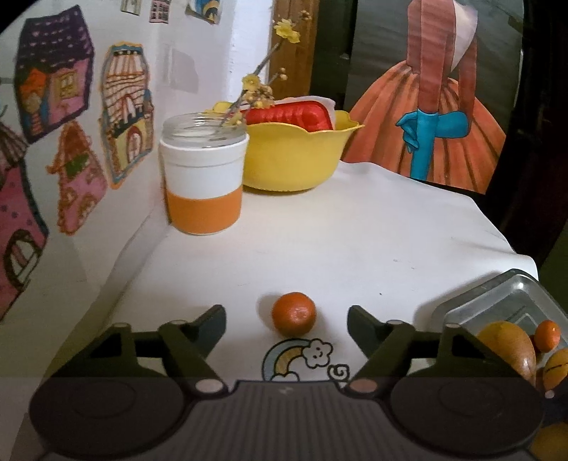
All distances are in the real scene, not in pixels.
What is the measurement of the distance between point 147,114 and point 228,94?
0.940ft

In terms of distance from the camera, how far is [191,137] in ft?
0.67

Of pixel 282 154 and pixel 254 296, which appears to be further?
pixel 282 154

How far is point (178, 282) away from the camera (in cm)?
20.0

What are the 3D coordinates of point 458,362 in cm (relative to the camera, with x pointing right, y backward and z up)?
(5.1, -6.1, -3.5)

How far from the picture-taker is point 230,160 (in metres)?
0.22

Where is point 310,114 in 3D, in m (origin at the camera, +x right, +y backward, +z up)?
(0.027, -0.282, 0.156)

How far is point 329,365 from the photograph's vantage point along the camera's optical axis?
15.8 cm

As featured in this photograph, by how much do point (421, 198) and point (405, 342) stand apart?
0.38 m

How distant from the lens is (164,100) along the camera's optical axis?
0.664 feet

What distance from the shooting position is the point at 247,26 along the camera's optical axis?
0.34m

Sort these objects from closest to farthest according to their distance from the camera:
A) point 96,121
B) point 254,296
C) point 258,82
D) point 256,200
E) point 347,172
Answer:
point 96,121 < point 254,296 < point 258,82 < point 256,200 < point 347,172

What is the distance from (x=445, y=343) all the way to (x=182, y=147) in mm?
220

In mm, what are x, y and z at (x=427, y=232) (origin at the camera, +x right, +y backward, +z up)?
(184, -310, 19)

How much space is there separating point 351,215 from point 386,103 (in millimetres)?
487

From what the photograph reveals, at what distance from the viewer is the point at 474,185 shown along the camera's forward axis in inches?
28.91

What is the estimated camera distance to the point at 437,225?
32.9cm

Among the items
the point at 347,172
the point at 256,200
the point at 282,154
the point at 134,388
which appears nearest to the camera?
the point at 134,388

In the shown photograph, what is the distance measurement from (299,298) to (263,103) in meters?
0.23

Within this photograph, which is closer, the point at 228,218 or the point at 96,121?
the point at 96,121

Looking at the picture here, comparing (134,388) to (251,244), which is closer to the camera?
(134,388)

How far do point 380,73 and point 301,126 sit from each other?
0.46 meters

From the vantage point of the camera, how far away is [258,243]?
0.833 ft
